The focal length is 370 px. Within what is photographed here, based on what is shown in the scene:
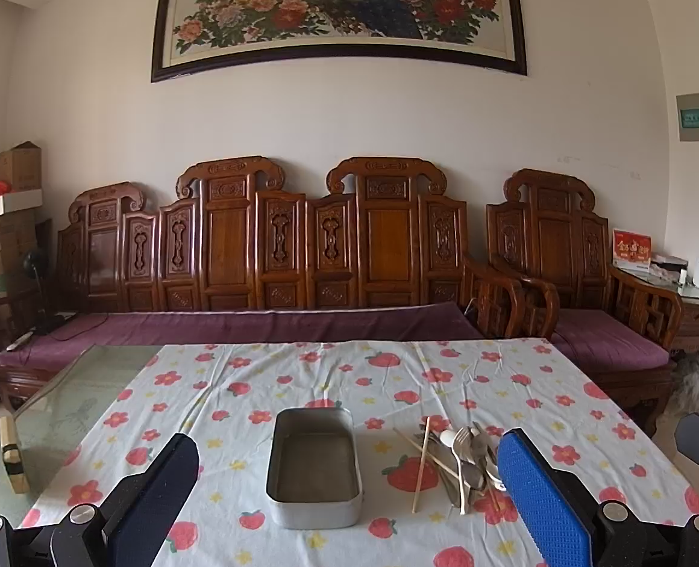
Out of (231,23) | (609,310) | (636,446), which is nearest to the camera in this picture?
(636,446)

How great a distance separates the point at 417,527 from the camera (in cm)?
39.2

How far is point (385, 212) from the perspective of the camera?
158.9cm

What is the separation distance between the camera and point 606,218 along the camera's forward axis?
1581 millimetres

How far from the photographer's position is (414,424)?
0.620 m

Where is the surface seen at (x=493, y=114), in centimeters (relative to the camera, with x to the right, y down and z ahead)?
(67.2, -81.8, 153.4)

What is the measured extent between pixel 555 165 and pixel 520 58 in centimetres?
57.2

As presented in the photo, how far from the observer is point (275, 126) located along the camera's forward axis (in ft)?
5.123

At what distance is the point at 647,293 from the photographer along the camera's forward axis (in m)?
1.250

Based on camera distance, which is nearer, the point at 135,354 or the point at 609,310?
the point at 135,354

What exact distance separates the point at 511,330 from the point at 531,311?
18.4 cm

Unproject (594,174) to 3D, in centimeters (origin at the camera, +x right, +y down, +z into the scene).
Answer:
(125.9, -60.8, 156.6)

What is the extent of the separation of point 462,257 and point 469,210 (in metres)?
0.236

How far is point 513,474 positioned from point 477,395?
2.194 feet

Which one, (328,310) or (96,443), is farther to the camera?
(328,310)

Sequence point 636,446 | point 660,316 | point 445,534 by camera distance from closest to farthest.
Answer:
point 445,534, point 636,446, point 660,316

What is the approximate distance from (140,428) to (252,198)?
3.920 ft

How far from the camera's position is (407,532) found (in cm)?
38.7

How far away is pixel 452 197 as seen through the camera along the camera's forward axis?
1.632 m

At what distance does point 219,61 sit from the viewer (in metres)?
1.462

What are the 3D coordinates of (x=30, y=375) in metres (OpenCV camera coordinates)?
(-1.307, 0.322, 1.059)

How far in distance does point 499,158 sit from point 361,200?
27.29 inches

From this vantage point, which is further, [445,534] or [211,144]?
[211,144]
